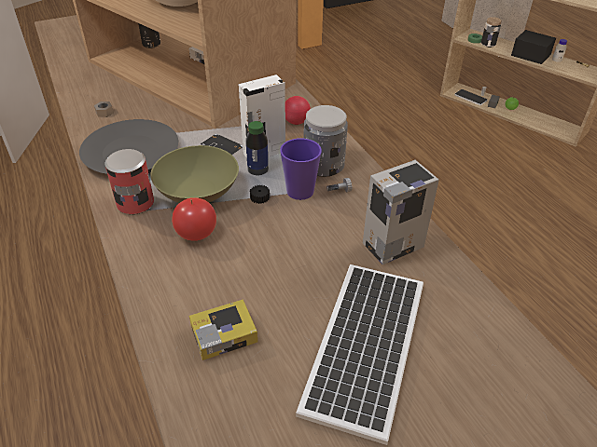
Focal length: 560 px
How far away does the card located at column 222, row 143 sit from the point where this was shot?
1.29 metres
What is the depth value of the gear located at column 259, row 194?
1.13 metres
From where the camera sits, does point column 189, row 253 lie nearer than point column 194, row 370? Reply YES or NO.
NO
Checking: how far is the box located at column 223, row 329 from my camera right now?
0.87 metres
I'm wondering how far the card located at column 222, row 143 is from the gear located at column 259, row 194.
0.22 metres
